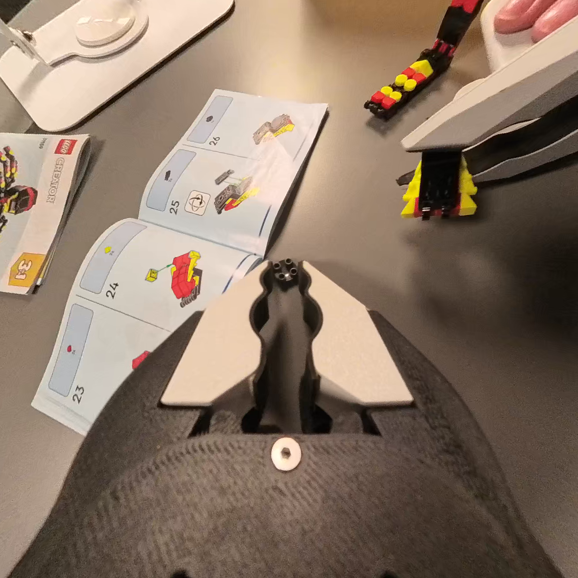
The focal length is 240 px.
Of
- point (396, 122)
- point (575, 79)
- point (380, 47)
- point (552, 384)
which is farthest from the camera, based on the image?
point (380, 47)

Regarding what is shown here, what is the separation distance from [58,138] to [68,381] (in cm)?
19.5

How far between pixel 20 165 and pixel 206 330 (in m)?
0.25

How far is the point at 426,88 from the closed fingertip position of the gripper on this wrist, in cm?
17.4

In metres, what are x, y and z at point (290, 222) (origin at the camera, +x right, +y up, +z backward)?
(0.001, 0.046, -0.166)

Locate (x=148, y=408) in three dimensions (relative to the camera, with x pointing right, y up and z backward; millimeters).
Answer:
(-36, -31, -62)

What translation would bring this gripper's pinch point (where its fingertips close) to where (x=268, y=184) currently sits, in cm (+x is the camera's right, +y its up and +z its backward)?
(-1.4, 5.7, -1.5)

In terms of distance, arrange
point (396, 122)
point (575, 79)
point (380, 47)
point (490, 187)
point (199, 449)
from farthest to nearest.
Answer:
point (380, 47)
point (396, 122)
point (490, 187)
point (575, 79)
point (199, 449)

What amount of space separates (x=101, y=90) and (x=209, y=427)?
1.019ft

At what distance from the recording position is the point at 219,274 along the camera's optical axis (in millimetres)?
140

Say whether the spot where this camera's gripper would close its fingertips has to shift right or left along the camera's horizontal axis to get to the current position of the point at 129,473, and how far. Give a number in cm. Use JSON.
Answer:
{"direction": "left", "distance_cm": 3.1}

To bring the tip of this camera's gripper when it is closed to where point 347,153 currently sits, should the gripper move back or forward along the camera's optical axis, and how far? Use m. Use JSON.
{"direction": "forward", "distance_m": 0.023}

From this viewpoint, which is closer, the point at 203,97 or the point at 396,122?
the point at 396,122

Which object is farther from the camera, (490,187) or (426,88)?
(426,88)

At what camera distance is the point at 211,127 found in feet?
0.64

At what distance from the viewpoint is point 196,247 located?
0.15m

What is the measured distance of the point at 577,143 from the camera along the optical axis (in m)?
0.12

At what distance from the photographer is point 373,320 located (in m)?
0.09

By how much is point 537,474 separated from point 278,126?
25.4cm

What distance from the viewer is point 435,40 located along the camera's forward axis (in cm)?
19.5

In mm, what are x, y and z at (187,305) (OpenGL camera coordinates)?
(-57, -9, -136)

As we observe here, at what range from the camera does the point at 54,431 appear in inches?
5.69

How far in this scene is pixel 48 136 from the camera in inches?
7.96

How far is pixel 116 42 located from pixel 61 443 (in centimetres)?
34.1

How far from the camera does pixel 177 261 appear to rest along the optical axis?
146 millimetres

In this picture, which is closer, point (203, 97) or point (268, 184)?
point (268, 184)

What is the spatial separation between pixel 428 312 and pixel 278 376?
0.09 metres
